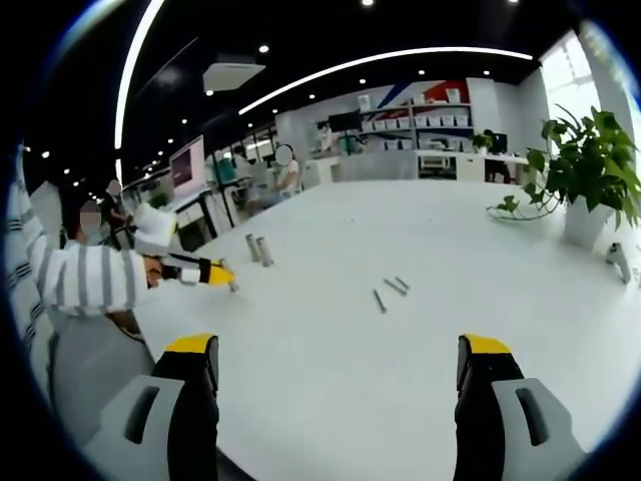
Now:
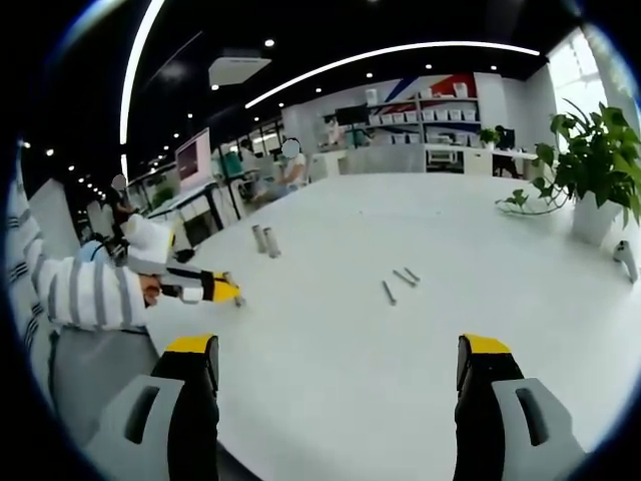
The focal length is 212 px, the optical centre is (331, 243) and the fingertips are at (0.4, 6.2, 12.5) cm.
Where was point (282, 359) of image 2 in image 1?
[278, 363]
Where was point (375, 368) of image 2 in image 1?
[368, 373]
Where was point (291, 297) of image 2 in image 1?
[285, 304]
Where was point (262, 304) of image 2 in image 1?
[257, 310]
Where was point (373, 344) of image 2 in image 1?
[365, 350]
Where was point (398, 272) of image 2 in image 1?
[389, 281]
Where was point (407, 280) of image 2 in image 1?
[398, 288]
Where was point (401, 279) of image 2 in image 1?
[392, 288]
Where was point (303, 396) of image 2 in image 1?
[299, 399]
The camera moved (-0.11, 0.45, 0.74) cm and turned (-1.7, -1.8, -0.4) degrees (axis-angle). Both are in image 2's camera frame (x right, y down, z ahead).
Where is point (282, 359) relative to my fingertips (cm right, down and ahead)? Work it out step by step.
Same point in image 1: (278, 363)
Lens distortion: too large to triangulate
Estimated depth ≈ 21.8 cm
Right of the camera ≈ -5.8 cm
Down from the camera ≈ 13.6 cm
From the fingertips = (right, down, depth) − fingertips = (-5.8, 13.6, 21.8) − (0.4, 6.2, 12.5) = (-6.2, 7.4, 9.3) cm
Between the fingers? no
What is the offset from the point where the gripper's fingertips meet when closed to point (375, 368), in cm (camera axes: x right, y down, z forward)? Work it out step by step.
Same point in image 1: (368, 373)
Lens distortion: too large to triangulate
Estimated depth ≈ 19.0 cm
Right of the camera ≈ 4.5 cm
Down from the camera ≈ 12.9 cm
From the fingertips = (right, down, depth) − fingertips = (4.5, 12.9, 19.0) − (0.4, 6.2, 12.5) = (4.1, 6.7, 6.5) cm
Between the fingers? no
